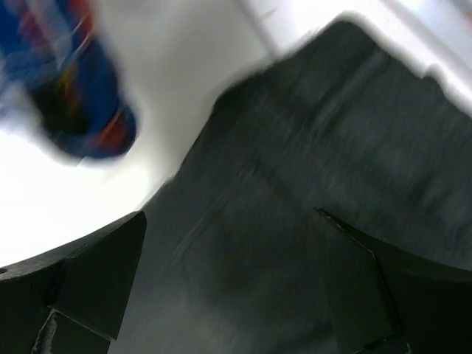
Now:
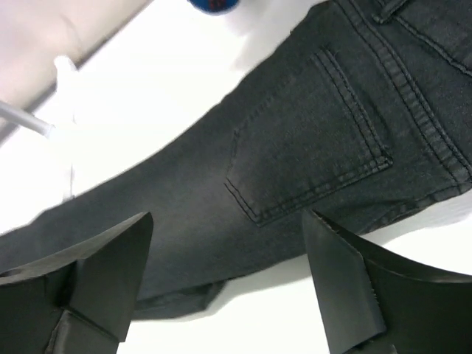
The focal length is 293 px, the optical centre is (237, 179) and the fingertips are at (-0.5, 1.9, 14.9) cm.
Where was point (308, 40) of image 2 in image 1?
[230, 157]
